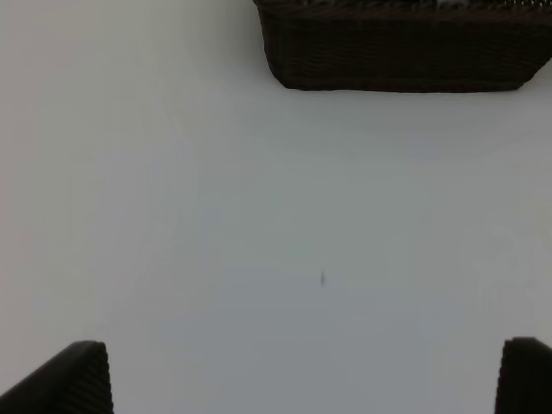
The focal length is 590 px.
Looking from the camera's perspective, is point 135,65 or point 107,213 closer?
point 107,213

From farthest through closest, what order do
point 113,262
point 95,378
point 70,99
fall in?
1. point 70,99
2. point 113,262
3. point 95,378

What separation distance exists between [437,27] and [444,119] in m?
0.10

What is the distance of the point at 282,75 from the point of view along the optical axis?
513mm

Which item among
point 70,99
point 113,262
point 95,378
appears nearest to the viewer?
point 95,378

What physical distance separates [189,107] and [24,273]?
19.4 cm

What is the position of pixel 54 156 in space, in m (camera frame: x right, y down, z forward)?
(-0.167, -0.038, 0.456)

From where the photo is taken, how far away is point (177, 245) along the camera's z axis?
0.42 meters

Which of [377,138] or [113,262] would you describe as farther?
[377,138]

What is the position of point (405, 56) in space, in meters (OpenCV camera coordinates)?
(0.106, -0.123, 0.487)

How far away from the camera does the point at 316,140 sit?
498 mm

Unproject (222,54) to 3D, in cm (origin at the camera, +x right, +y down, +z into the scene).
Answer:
(-4.9, -14.2, 55.5)

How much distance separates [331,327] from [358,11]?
227 millimetres

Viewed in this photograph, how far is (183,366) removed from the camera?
36.1cm

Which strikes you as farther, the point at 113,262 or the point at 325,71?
the point at 325,71

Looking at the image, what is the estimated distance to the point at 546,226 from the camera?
46.6 cm

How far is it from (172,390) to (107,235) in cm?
12.3

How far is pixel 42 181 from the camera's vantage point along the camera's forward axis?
17.28 inches

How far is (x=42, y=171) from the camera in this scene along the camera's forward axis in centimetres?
44.5

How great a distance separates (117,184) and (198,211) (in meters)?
0.06

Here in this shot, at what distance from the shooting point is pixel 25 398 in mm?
96

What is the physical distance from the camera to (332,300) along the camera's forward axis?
1.318 ft

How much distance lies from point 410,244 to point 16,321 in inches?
10.70
